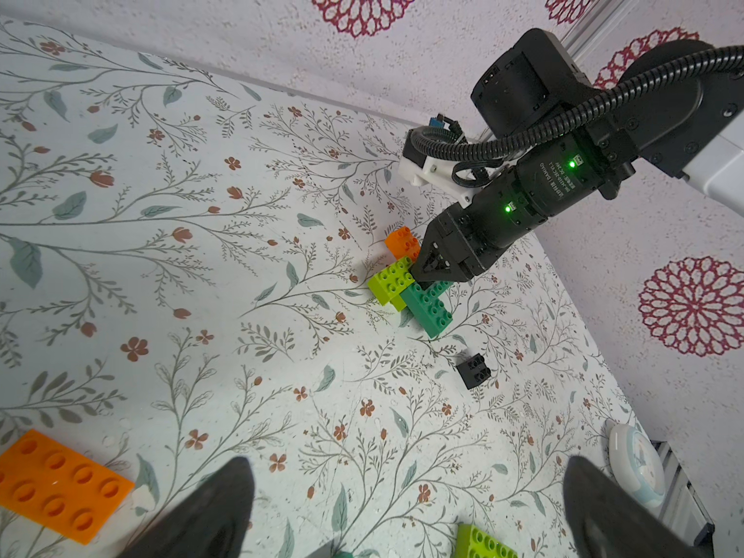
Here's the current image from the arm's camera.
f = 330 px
A robot ignoring depth compares the image sizes of the orange brick seen at x=42, y=480 and the lime green brick seen at x=395, y=277. Would it underestimate or overestimate the true size of the lime green brick seen at x=395, y=277 relative to the orange brick seen at x=42, y=480?
underestimate
Compared with the lime green brick seen at x=395, y=277, which side edge of the frame is the orange brick seen at x=42, y=480 closer to, left or right?
left
Measuring distance in pixels from the image's bottom edge, which of the lime green brick seen at x=395, y=277 or the orange brick seen at x=42, y=480 is closer?
the orange brick
Hand placement for shoving the orange brick seen at x=42, y=480 toward the gripper: left or right side of it, from the camera's view?
left
